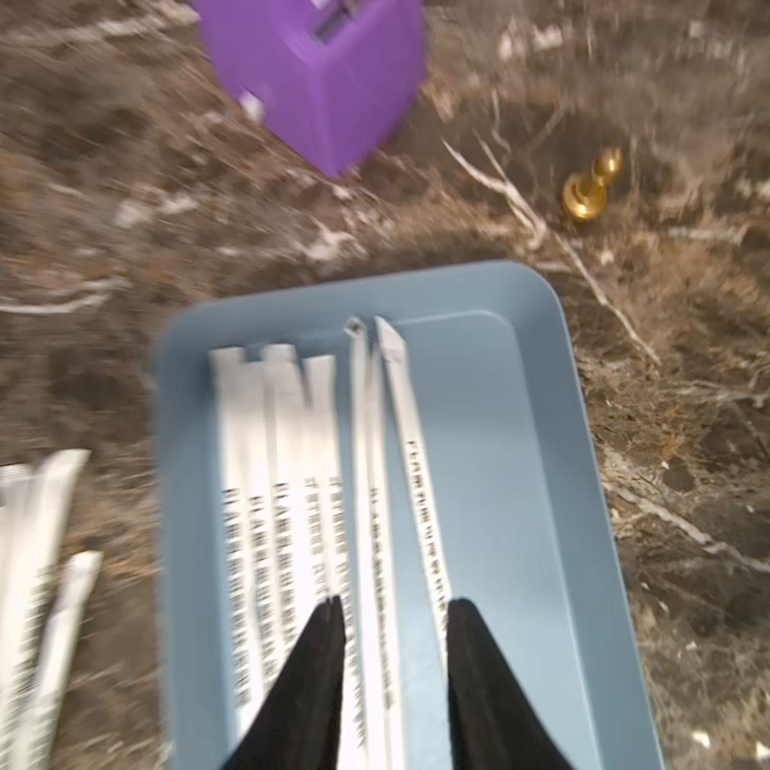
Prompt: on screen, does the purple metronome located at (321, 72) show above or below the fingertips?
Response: above

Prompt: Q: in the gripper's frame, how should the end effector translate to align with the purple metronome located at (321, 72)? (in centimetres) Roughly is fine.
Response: 3 left; 11 up

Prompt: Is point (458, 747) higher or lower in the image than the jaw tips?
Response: lower

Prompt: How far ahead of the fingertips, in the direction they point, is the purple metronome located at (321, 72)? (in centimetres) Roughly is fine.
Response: 17

